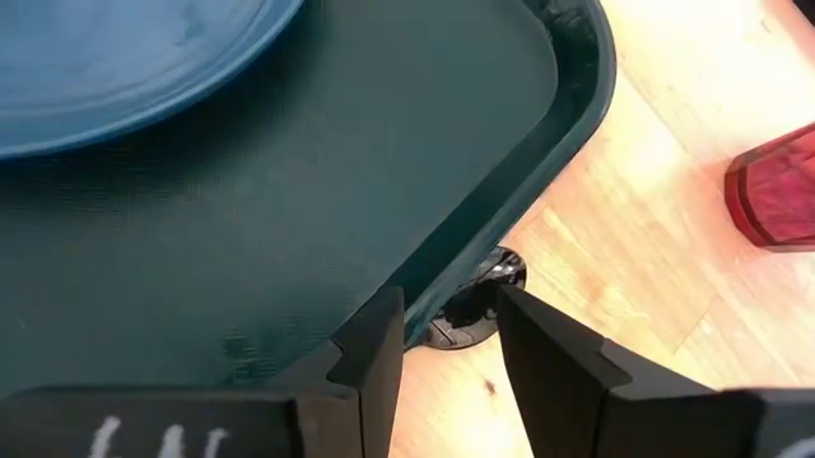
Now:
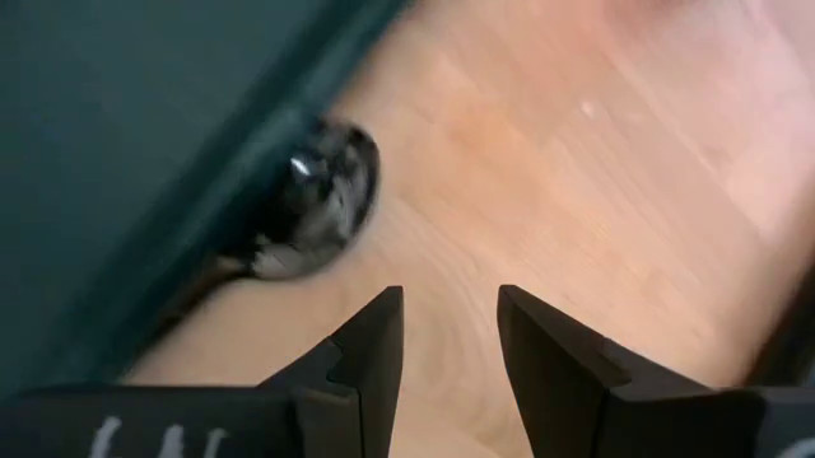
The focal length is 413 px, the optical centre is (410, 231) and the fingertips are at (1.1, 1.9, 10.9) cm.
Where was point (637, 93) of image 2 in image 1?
[739, 315]
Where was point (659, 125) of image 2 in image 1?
[756, 343]
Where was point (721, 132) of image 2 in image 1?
[805, 354]
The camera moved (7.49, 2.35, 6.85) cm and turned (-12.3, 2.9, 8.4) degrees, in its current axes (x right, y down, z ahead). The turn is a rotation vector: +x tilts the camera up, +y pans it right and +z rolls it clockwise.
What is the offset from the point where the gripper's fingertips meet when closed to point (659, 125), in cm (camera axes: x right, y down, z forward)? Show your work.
Same point in image 1: (756, 343)
Lens distortion: small
With the camera's turn undone = (756, 343) rotated by (12.3, -2.9, -8.4) degrees = (721, 203)
Parallax in y = 203 - 125 = 78 px
Pixels from centre = 203 - 231 = -28 px
Depth = (focal length * move down - pixels from centre * move ahead) / parallax = (413 * 2.35 - (-28) * 6.85) / 78 = (970.55 - (-191.8)) / 78 = 1162.35 / 78 = 14.9 cm
Right of the camera = (x - centre x) * depth / focal length = (659 - 410) * 14.9 / 413 = 9.0 cm
Down from the camera = (y - centre y) * depth / focal length = (125 - 231) * 14.9 / 413 = -3.8 cm
From the fingertips = (right, down, depth) - fingertips = (9.0, -3.8, 14.9) - (1.1, 1.9, 10.9) = (7.9, -5.7, 4.0) cm
Between the fingers? no
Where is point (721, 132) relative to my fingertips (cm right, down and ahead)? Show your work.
Same point in image 1: (805, 354)
Lens distortion: small
With the camera's turn undone = (805, 354) rotated by (12.3, -2.9, -8.4) degrees = (764, 206)
Parallax in y = 206 - 132 = 74 px
Pixels from centre = 206 - 231 = -25 px
Depth = (focal length * move down - pixels from centre * move ahead) / parallax = (413 * 2.35 - (-25) * 6.85) / 74 = (970.55 - (-171.25)) / 74 = 1141.8 / 74 = 15.4 cm
Right of the camera ≈ 11.8 cm
Down from the camera ≈ -3.7 cm
From the fingertips = (right, down, depth) - fingertips = (11.8, -3.7, 15.4) - (1.1, 1.9, 10.9) = (10.7, -5.6, 4.5) cm
Between the fingers? no
